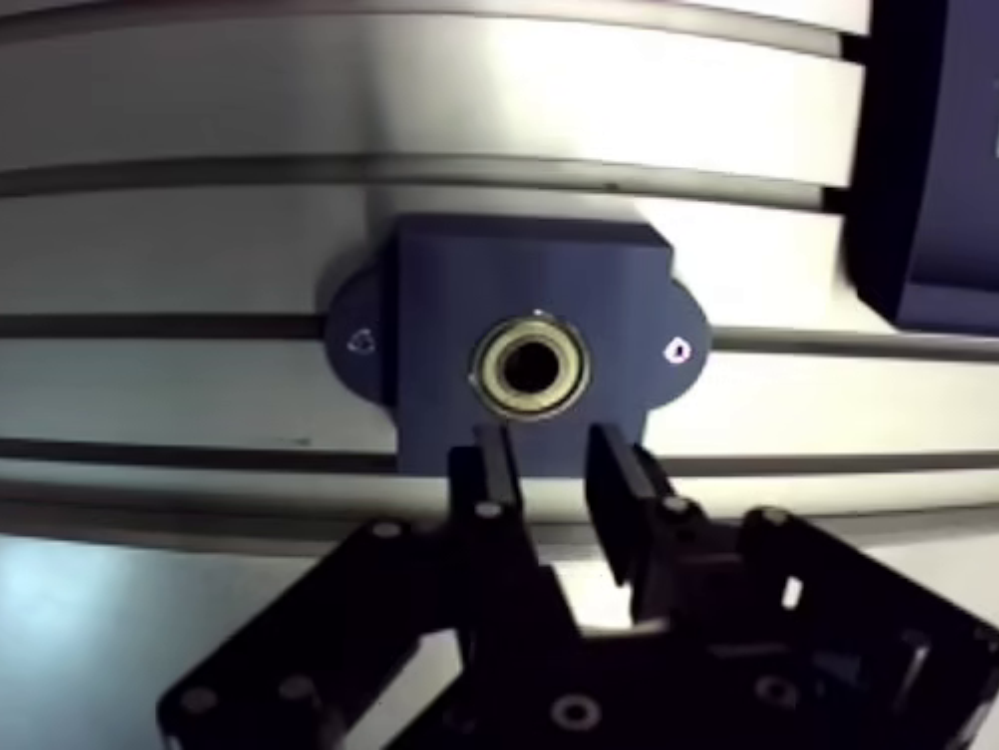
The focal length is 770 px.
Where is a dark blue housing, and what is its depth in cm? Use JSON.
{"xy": [431, 300], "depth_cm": 20.4}
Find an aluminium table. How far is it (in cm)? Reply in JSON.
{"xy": [72, 120], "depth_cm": 20.4}
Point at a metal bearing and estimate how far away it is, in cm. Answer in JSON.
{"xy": [531, 364], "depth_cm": 21.4}
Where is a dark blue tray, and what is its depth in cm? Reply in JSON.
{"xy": [988, 160], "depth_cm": 19.5}
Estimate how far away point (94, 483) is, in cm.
26.6
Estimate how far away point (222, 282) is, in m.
0.229
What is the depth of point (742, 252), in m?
0.221
